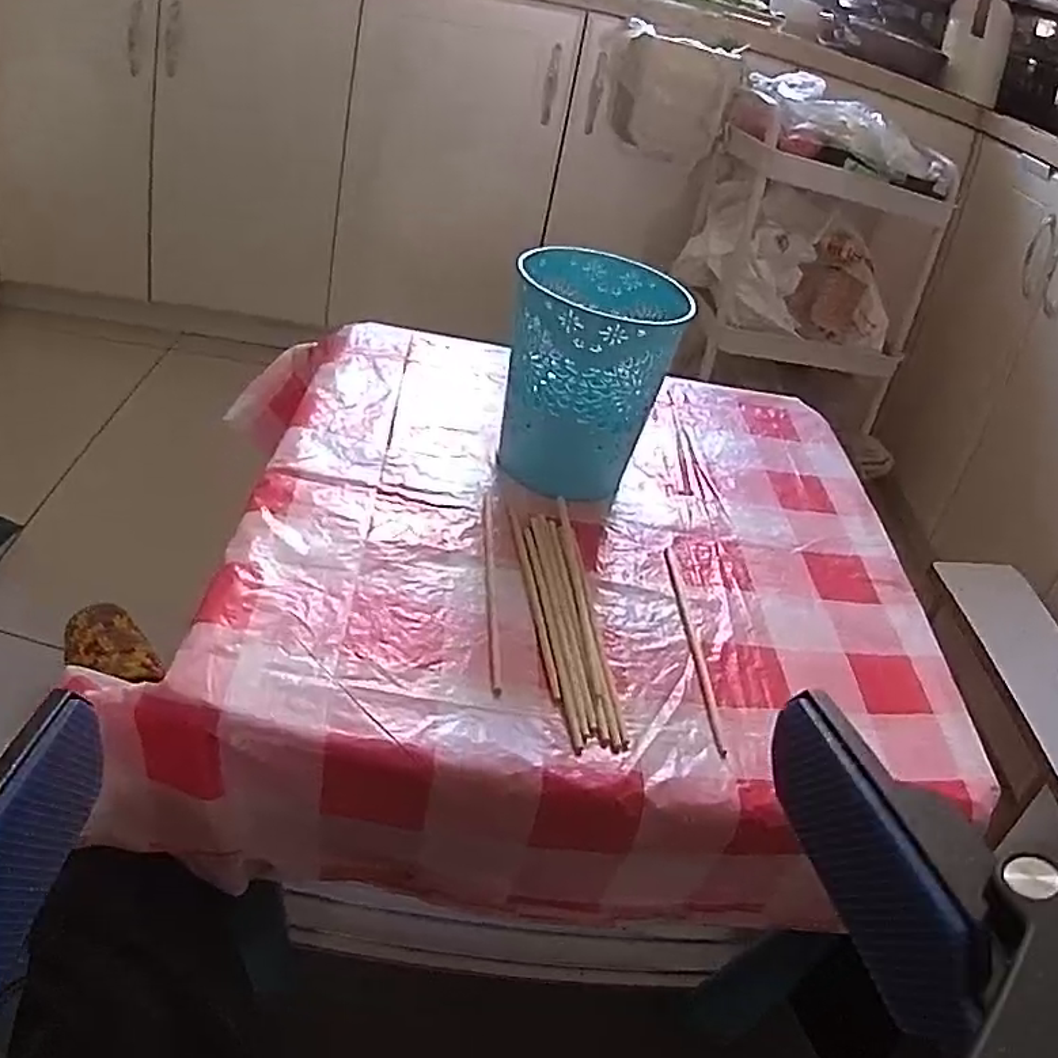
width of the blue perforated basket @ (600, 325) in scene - 11.0 cm
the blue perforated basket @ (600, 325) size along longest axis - 19.7 cm
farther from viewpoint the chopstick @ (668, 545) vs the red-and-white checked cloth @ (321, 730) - the chopstick
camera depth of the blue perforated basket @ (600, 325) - 54.0 cm
